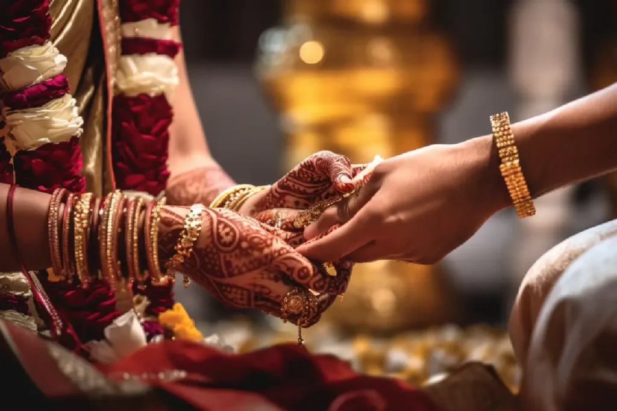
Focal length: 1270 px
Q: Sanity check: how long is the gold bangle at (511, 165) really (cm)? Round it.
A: 7
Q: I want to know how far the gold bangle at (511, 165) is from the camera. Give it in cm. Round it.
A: 78
